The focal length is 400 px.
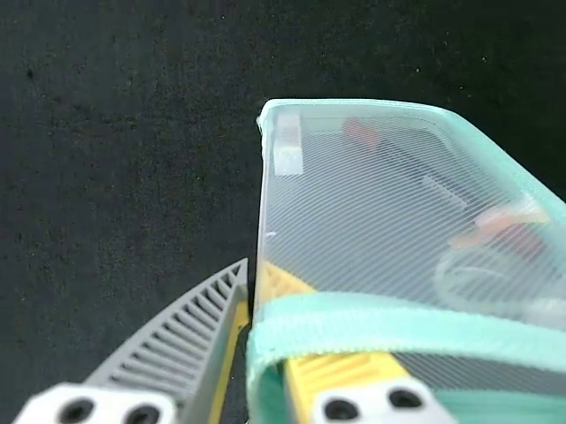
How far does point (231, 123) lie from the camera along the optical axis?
0.299 m

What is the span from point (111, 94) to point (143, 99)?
2.6 centimetres

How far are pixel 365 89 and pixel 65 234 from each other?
25.2 cm

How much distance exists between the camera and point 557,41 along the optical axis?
0.275 metres

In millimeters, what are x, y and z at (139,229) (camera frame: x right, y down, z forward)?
(-108, 17, 303)

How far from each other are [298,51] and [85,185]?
19.2 cm

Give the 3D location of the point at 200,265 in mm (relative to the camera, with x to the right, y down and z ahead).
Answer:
(-60, 43, 296)

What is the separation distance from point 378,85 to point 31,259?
0.294 m

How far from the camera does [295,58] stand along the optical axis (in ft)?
0.971

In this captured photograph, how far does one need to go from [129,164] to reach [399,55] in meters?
0.215

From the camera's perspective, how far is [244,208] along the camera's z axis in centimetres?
29.4

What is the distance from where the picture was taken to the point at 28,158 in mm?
316

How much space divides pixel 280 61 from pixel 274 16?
0.035 m

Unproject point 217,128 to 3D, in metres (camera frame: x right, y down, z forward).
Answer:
(-0.048, -0.059, 0.300)

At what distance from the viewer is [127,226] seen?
30.4 centimetres

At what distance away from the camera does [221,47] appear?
30.4 cm

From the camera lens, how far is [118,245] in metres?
0.304

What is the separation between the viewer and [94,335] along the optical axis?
0.302 metres
